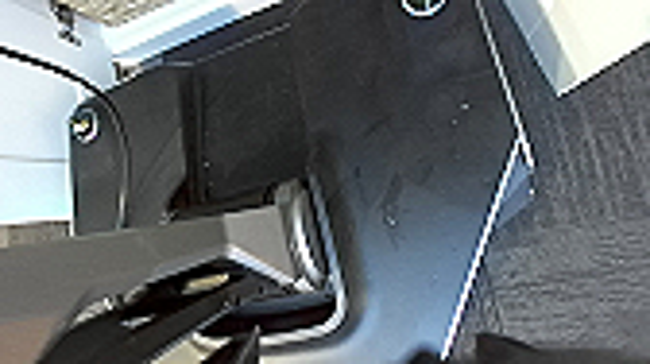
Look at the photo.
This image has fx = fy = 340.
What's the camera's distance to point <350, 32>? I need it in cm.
Maybe 44.4 cm.
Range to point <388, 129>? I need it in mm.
I'd say 412 mm.
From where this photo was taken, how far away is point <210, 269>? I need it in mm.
299 mm, roughly.
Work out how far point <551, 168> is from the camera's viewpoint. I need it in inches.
About 23.9 in.
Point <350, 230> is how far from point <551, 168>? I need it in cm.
About 43.8 cm apart.
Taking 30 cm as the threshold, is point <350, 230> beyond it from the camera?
Yes.
